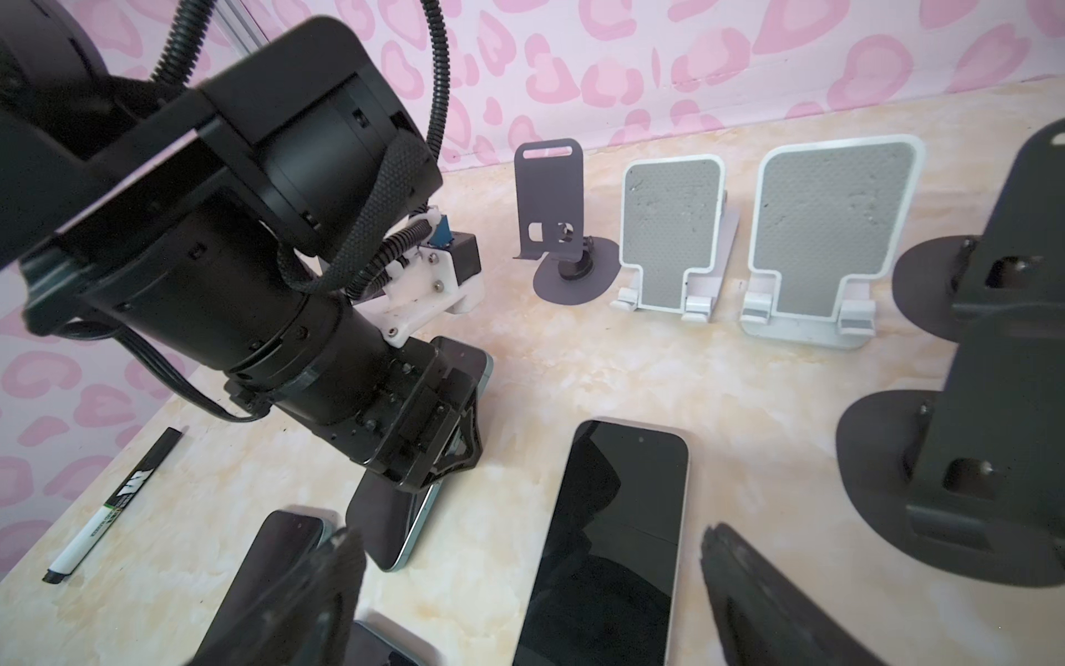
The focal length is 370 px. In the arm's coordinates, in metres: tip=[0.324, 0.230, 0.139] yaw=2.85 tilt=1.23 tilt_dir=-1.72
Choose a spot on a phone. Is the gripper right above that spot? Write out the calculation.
Phone: pixel (398, 518)
Going straight down, the gripper lands at: (625, 621)
Offset right in the image ~ -0.144 m
Offset up in the image ~ 0.058 m
Image right, in the arm's axes = (cos(yaw), sin(yaw)) = (cos(2.85), sin(2.85)) = (-0.958, 0.287)
Image up, in the arm's axes = (-sin(yaw), cos(yaw)) = (-0.287, -0.958)
Move = offset right * image right + offset up * image up = -0.144 * (-0.958, 0.287) + 0.058 * (-0.287, -0.958) = (0.121, -0.097) m
New position = tip + move = (0.324, 0.230) + (0.121, -0.097) = (0.445, 0.133) m
Length of the move = sqrt(0.121**2 + (-0.097)**2) = 0.155 m
Lined up (within 0.02 m)? 0.155 >= 0.02, so no
